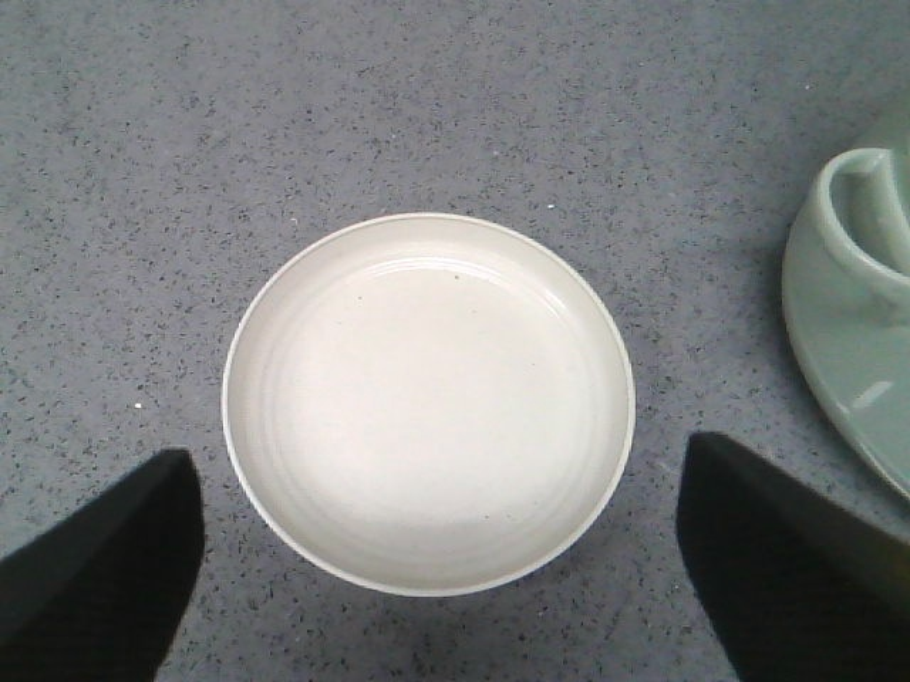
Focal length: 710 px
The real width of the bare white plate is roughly 0.19 m.
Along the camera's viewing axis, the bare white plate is 0.35 m out.
